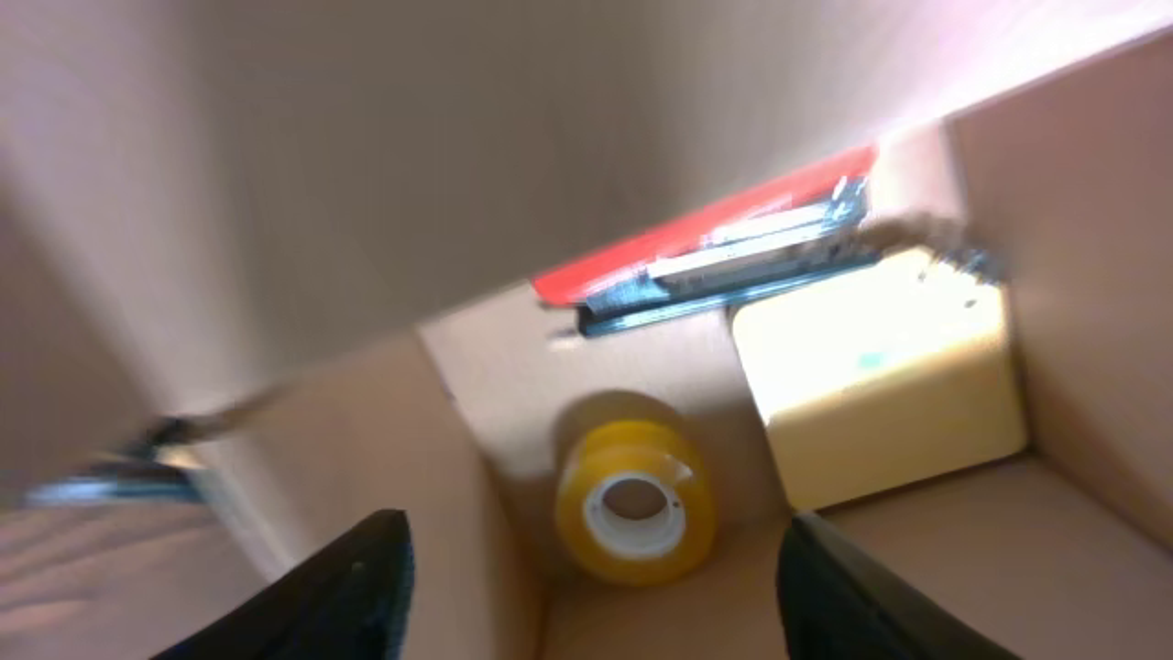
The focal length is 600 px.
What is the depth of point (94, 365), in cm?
9.7
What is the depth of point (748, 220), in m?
0.172
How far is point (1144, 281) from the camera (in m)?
0.135
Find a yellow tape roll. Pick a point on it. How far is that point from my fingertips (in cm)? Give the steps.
Where the fingertips would meet: at (585, 541), depth ~ 9.5 cm
Yellow tape roll: at (646, 550), depth ~ 21.5 cm
Ahead = object depth - fingertip depth = 21.5 - 9.5 = 12.0 cm
Right of the fingertips ~ 2.1 cm
Down from the fingertips ~ 4.6 cm
Distance = sqrt(ahead**2 + right**2 + down**2) = sqrt(12.0**2 + 2.1**2 + 4.6**2) = 13.0 cm
